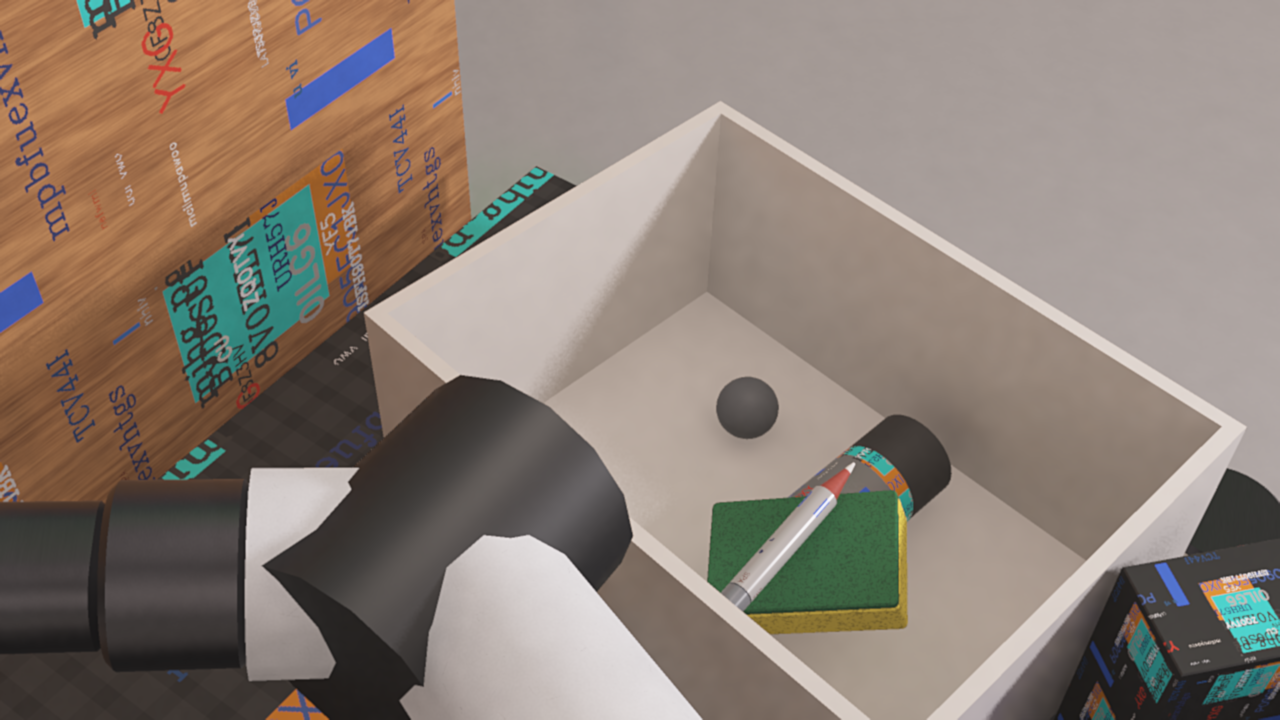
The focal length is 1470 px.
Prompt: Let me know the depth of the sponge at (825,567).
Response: 821 mm.

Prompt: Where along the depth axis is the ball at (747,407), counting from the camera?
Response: 983 mm.

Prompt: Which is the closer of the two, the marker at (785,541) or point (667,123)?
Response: The marker at (785,541).

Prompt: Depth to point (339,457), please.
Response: 997 mm.

